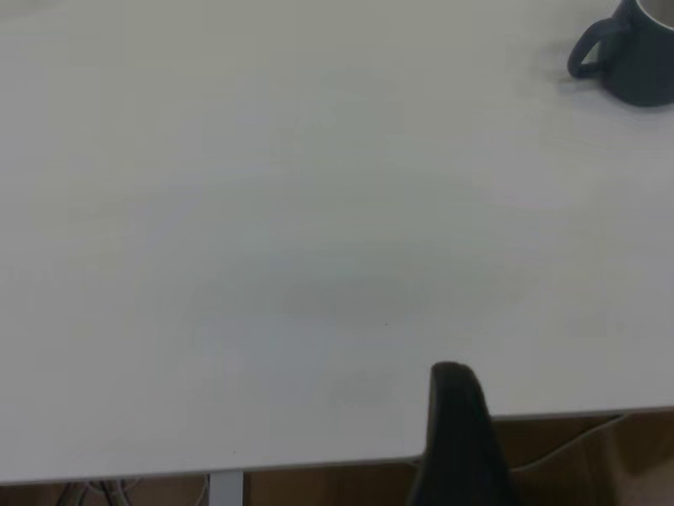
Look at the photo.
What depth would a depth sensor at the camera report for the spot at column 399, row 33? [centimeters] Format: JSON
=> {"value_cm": 60.5}
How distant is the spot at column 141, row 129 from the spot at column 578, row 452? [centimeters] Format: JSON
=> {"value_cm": 96.8}
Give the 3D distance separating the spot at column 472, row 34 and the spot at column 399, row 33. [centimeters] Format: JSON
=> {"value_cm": 6.7}
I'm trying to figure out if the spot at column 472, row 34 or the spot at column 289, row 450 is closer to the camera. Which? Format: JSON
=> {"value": "spot at column 289, row 450"}
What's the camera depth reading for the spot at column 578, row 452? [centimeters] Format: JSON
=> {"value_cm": 117.1}
